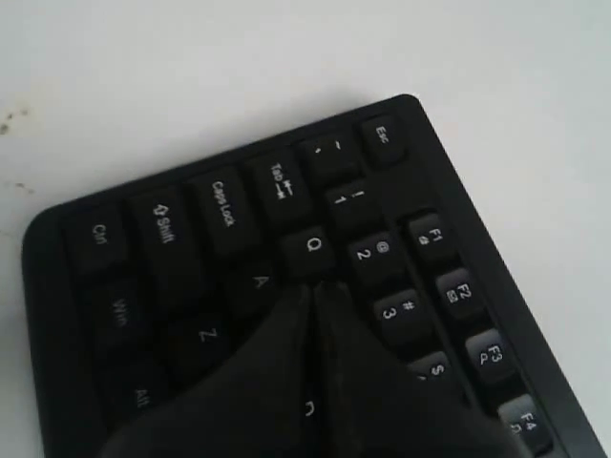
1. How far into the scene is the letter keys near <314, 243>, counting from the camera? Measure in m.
0.145 m.
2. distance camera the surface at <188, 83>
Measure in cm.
18.5 cm.
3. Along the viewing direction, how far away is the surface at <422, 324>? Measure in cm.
13.8 cm.
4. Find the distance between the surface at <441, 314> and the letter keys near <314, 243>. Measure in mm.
43 mm.
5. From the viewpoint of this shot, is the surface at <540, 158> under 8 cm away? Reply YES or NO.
NO.
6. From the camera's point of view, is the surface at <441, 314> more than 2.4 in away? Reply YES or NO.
YES.
